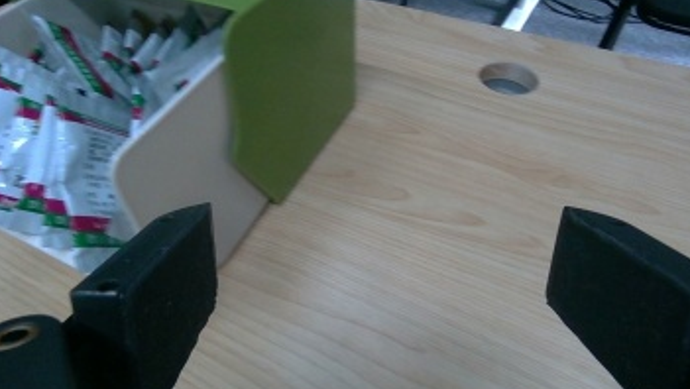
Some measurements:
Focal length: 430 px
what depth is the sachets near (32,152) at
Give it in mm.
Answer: 202 mm
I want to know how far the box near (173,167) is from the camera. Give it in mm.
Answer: 177 mm
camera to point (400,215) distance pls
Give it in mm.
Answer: 272 mm
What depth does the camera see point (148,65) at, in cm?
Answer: 22.0 cm
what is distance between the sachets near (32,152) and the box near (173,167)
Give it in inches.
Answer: 3.3 in
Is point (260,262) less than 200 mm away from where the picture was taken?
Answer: No
